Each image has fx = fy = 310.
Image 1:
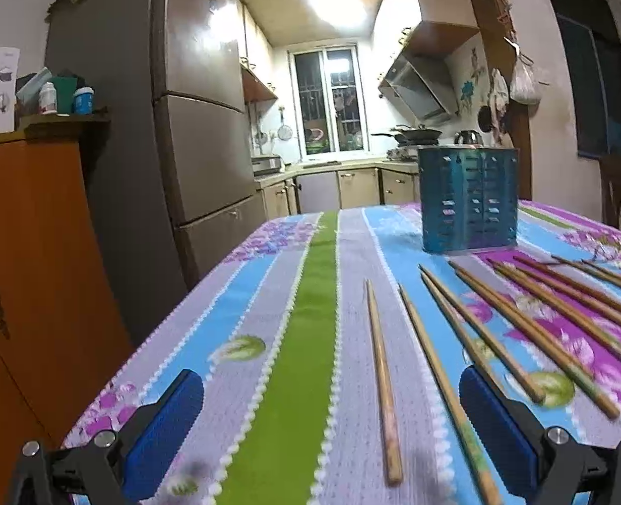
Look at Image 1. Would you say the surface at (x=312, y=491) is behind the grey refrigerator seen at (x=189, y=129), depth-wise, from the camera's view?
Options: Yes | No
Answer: No
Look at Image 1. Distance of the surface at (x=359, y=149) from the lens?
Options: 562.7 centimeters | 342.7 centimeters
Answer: 342.7 centimeters
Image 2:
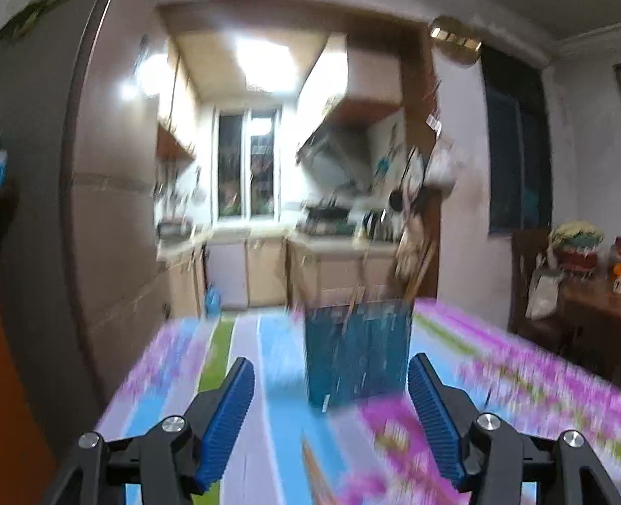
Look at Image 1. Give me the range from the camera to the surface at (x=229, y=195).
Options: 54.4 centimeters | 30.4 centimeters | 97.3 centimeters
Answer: 97.3 centimeters
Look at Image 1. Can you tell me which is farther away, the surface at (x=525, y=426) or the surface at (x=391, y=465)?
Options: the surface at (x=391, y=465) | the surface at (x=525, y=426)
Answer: the surface at (x=391, y=465)
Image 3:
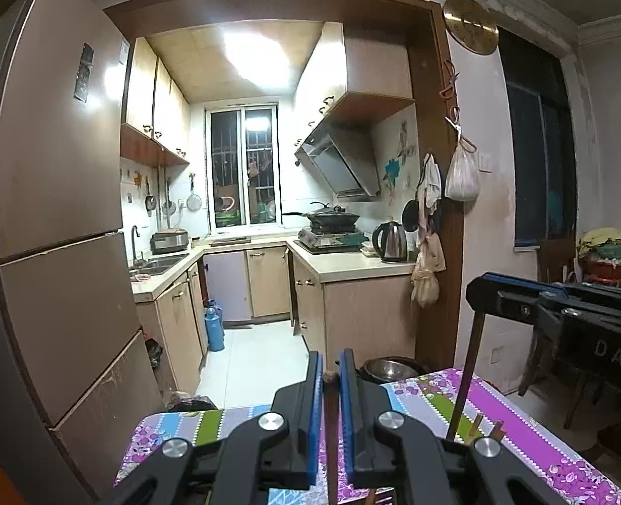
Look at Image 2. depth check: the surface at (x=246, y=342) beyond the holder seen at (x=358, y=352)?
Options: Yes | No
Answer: Yes
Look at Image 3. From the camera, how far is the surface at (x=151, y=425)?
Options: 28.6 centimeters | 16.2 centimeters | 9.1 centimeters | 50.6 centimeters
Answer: 50.6 centimeters
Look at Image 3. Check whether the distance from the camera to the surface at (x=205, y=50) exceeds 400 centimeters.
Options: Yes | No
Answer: No
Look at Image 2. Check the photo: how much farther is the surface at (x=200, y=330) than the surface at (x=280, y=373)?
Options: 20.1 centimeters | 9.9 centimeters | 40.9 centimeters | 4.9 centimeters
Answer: 20.1 centimeters
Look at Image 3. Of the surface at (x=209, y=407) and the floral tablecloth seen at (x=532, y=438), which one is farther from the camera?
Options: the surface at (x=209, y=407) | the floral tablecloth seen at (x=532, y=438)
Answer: the surface at (x=209, y=407)
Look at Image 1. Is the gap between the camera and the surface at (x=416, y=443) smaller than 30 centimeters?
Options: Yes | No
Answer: Yes
